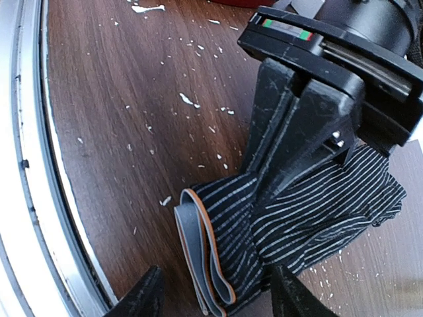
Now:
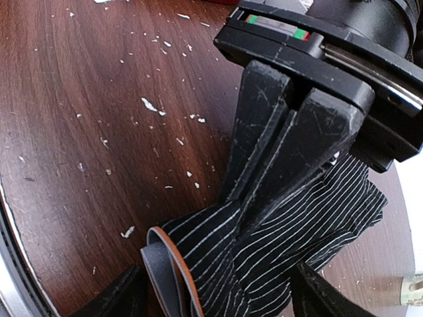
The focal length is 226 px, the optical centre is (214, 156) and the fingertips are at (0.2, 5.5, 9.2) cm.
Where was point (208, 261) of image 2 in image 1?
[227, 216]
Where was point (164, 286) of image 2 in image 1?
[191, 237]
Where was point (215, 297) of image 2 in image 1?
[231, 251]
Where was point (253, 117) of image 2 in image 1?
[266, 103]
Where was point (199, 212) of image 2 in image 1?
[223, 179]
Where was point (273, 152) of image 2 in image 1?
[282, 130]
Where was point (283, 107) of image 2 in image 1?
[289, 95]
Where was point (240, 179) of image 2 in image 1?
[257, 153]
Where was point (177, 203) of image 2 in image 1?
[208, 180]
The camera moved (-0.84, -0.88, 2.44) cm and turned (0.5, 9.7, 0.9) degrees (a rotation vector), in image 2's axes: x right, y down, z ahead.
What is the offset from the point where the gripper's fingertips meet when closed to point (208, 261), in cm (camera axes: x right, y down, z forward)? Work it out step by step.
In image 1: (227, 216)
Lens distortion: too large to triangulate
Depth: about 7.5 cm
Right of the camera: about -0.2 cm
Down from the camera: about 3.7 cm
Offset = (right, down, depth) - fingertips = (-0.2, 3.7, 7.5) - (0.2, 5.5, 9.2) = (-0.4, -1.8, -1.7) cm
Between the fingers? no
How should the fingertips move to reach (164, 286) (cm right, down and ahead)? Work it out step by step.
In image 1: (191, 237)
Lens distortion: too large to triangulate
Depth: about 7.7 cm
Right of the camera: about -2.0 cm
Down from the camera: about 5.1 cm
Offset = (right, down, depth) - fingertips = (-2.0, 5.1, 7.7) - (0.2, 5.5, 9.2) = (-2.2, -0.4, -1.5) cm
Between the fingers? maybe
